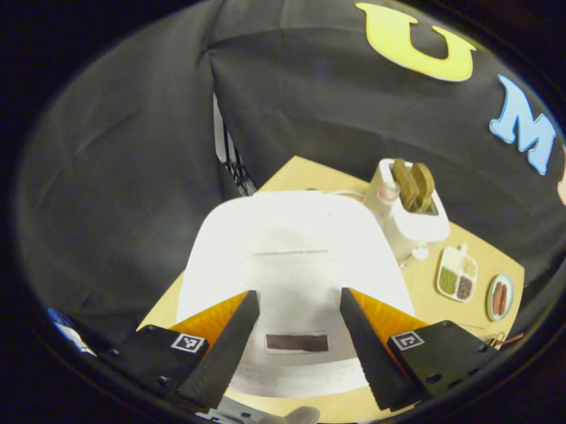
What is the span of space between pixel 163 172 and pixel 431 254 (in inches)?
37.28

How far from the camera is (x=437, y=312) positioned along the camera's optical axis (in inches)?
11.37

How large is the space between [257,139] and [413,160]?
0.591 meters

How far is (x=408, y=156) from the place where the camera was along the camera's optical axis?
1.538ft

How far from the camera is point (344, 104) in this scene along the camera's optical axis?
0.446m

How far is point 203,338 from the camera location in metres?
0.076

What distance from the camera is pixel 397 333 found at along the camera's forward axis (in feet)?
0.230

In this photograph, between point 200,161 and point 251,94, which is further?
point 200,161

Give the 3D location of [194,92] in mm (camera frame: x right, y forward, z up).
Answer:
(-323, 481, 479)

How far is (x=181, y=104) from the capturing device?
475 millimetres

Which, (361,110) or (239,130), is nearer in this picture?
(361,110)

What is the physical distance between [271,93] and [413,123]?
0.460 m

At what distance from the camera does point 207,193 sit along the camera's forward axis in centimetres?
81.7

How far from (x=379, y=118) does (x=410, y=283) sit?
52.7cm

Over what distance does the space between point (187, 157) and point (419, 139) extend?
0.801 metres

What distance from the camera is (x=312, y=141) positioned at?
0.609m

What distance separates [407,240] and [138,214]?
0.826 metres

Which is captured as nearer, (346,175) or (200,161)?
(346,175)

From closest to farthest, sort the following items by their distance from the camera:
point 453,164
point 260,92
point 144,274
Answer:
1. point 453,164
2. point 260,92
3. point 144,274

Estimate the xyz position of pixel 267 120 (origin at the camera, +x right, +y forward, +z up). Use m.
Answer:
(-0.063, 0.619, 0.384)

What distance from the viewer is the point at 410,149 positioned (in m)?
0.449

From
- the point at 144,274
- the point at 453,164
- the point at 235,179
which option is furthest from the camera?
the point at 235,179

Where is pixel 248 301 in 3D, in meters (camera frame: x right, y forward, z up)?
(-0.030, 0.137, -0.084)
